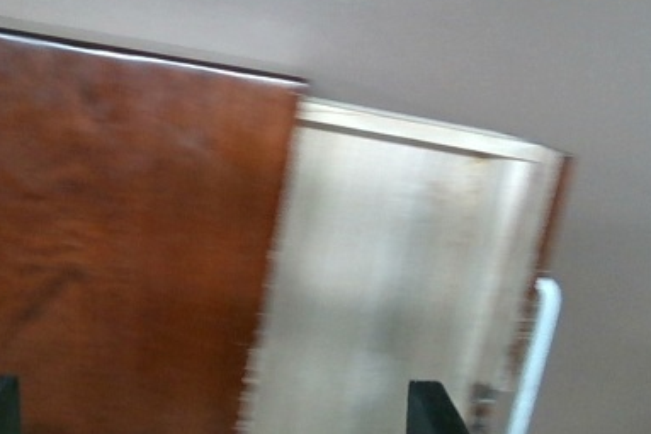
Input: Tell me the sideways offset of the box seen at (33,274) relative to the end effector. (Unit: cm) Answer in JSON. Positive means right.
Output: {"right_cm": -10.5}
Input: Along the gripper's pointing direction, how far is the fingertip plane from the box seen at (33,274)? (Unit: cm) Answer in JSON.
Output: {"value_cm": 17.2}
